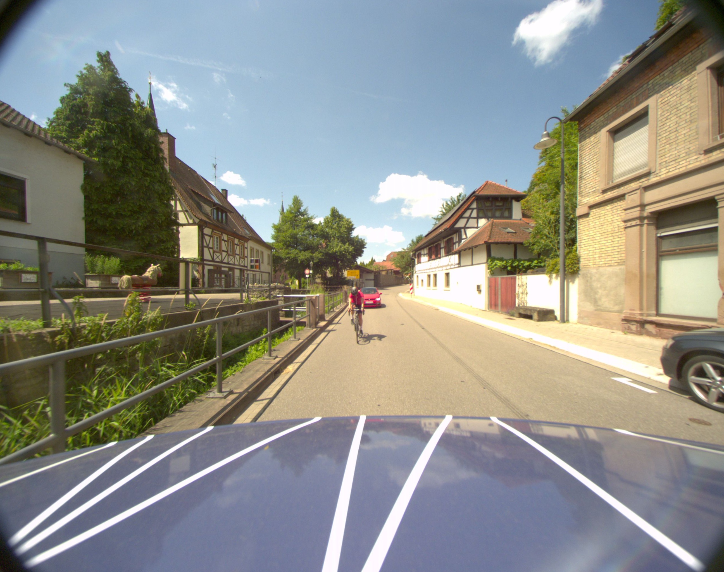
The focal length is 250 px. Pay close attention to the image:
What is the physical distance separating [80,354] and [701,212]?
445 inches

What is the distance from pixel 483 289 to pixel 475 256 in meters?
2.45

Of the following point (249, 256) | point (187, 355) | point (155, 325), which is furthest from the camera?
point (249, 256)

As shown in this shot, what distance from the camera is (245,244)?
27029mm

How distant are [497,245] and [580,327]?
6.36 metres

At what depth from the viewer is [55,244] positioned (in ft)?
36.7

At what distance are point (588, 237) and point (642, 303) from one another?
2610mm

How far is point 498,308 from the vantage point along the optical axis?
530 inches

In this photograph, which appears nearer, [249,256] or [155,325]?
[155,325]

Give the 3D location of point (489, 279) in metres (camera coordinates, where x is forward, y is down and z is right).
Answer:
(14.40, -0.55, 7.14)

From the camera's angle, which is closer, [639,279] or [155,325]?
[155,325]

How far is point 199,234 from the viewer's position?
19.4 metres

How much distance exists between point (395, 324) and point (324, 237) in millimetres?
35825

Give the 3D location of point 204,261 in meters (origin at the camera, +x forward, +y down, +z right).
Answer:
(19.89, -2.16, -12.41)

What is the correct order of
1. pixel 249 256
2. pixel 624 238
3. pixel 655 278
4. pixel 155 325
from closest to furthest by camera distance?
pixel 155 325
pixel 655 278
pixel 624 238
pixel 249 256

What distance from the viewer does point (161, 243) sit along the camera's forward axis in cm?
1592

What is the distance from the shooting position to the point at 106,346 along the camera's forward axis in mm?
2762

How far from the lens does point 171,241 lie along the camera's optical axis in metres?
16.1

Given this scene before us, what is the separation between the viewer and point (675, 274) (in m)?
6.24

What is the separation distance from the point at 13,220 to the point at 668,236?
24881 mm

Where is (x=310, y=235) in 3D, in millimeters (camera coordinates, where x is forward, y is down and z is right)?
(42323, -8882, -8874)

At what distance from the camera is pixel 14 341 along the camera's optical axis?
100 inches

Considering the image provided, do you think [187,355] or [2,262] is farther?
[2,262]
